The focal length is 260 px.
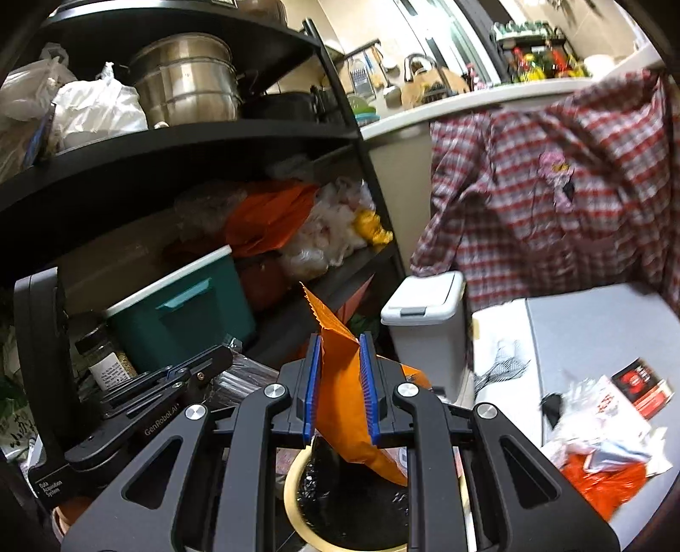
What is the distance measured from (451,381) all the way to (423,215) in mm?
492

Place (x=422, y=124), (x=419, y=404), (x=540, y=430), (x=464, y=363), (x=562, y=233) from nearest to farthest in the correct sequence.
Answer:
1. (x=419, y=404)
2. (x=540, y=430)
3. (x=562, y=233)
4. (x=422, y=124)
5. (x=464, y=363)

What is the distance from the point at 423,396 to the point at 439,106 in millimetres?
756

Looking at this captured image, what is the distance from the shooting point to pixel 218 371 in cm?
16.4

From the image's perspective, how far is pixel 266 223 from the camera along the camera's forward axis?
1.576 ft

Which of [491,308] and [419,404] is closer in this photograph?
[419,404]

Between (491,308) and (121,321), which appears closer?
(121,321)

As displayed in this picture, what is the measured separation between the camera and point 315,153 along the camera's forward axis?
2.680 feet

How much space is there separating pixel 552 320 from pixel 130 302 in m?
0.714

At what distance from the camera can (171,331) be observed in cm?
29.5

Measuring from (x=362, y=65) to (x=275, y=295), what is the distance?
132.8 centimetres

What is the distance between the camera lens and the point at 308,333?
1.530 feet

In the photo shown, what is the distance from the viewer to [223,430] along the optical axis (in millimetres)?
61

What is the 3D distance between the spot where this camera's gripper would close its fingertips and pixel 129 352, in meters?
0.314

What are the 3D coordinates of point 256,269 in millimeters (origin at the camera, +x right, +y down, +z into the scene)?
(-174, -19, 531)

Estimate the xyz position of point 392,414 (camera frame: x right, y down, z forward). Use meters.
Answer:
(0.016, 0.040, 0.069)

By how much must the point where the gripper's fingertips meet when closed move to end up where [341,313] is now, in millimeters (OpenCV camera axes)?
(1, 42, 473)

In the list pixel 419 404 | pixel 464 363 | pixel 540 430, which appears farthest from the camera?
pixel 464 363

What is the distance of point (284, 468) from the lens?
0.404 metres

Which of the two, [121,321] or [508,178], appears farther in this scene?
[508,178]

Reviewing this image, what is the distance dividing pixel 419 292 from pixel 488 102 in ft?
1.863

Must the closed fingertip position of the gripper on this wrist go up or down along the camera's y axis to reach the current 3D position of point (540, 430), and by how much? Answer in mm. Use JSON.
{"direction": "down", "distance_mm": 163}

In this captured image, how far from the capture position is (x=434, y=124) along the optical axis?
606mm

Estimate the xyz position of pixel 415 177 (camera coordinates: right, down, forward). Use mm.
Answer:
(220, -297, 702)

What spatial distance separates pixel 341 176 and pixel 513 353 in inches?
28.09

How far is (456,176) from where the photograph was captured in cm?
60.0

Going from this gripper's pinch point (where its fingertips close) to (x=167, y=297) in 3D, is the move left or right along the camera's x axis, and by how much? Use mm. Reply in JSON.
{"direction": "left", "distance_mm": 231}
